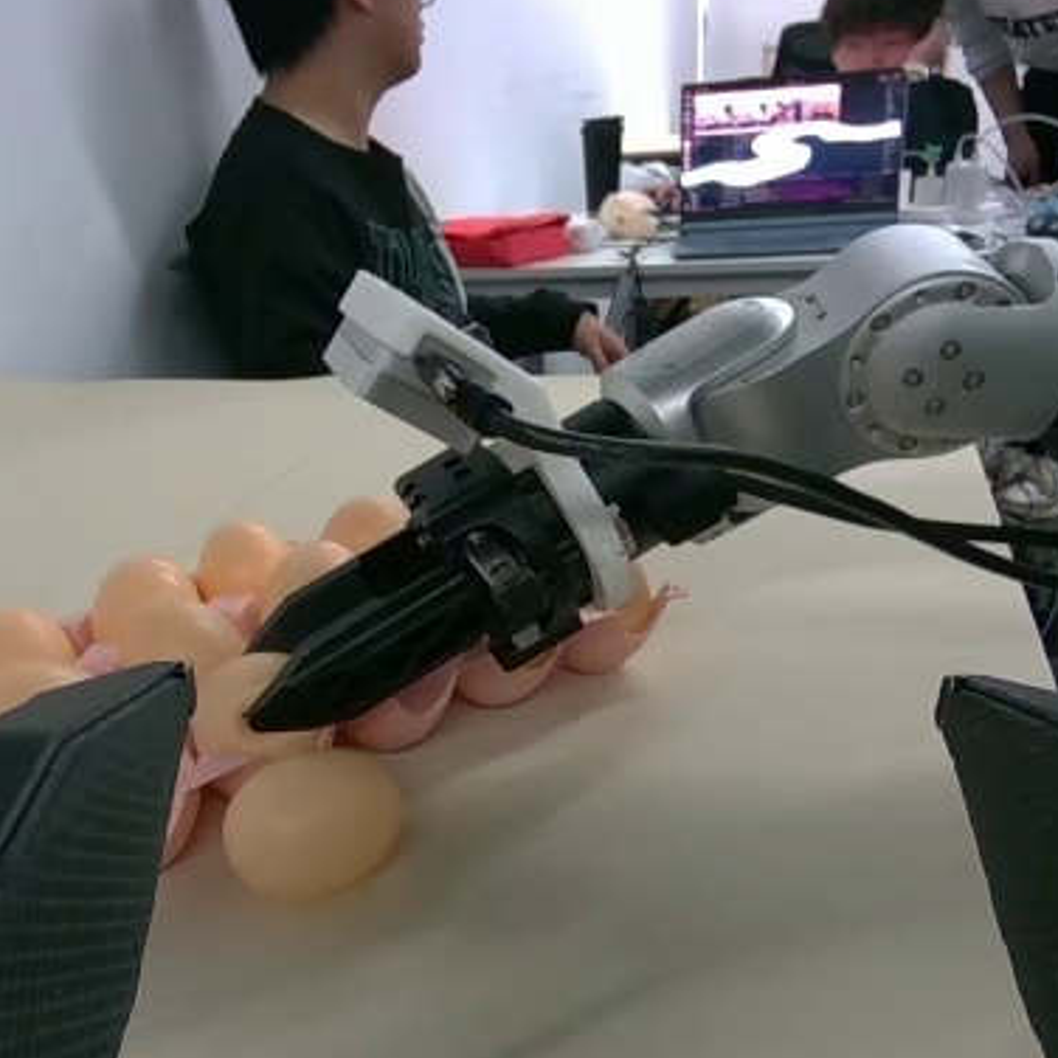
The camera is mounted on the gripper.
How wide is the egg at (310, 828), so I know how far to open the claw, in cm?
4.9
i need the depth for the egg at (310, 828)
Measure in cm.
29.3
